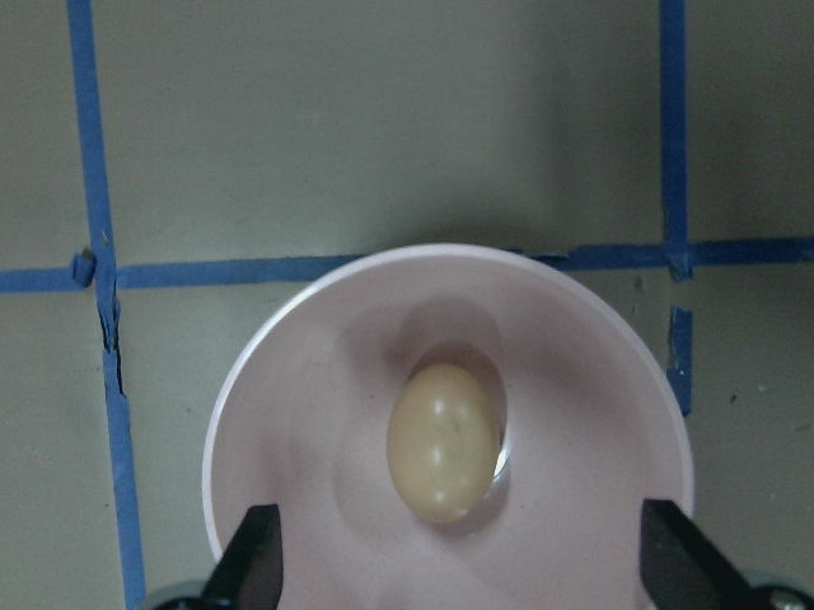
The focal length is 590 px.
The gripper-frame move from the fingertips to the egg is 0 millimetres to the left, 11 millimetres up and 46 millimetres forward.
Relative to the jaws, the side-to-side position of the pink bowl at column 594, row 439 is 53 millimetres to the right.
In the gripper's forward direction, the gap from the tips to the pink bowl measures 49 millimetres.
